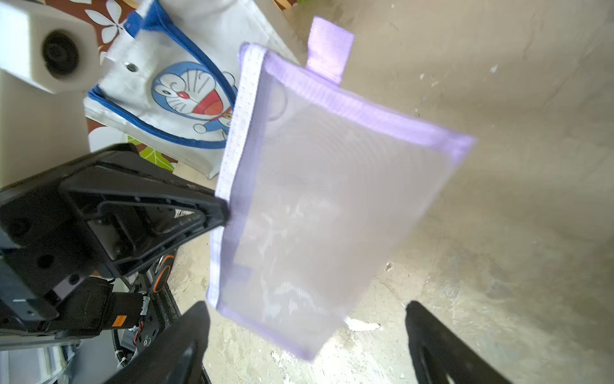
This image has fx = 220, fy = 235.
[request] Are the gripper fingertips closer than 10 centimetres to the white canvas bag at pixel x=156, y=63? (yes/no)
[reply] No
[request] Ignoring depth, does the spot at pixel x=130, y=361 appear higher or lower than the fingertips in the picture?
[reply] Lower
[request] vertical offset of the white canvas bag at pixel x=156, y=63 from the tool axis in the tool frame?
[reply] Up by 10.2 centimetres
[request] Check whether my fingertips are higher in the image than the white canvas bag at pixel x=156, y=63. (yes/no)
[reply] No
